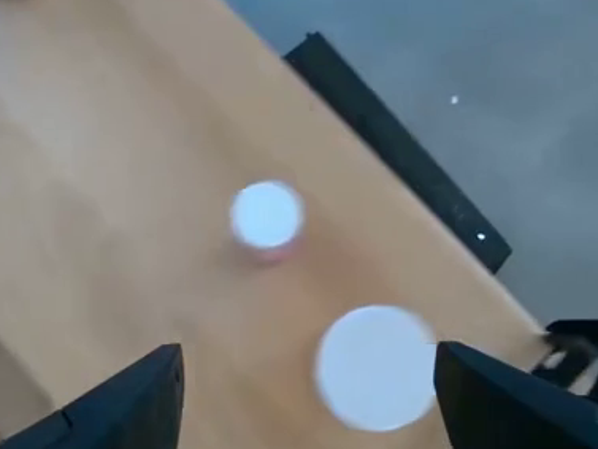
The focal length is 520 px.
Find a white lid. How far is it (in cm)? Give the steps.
Location: (376, 348)
Opposite edges: (375, 305), (375, 430)
Apparent size = 430 − 305 = 125 px
Real size ≈ 4.5 cm
Depth = focal length × real size / apparent size = 520 × 4.5 / 125 = 18.7 cm
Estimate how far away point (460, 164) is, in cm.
126.3
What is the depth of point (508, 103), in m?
1.280
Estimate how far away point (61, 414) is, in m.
0.074
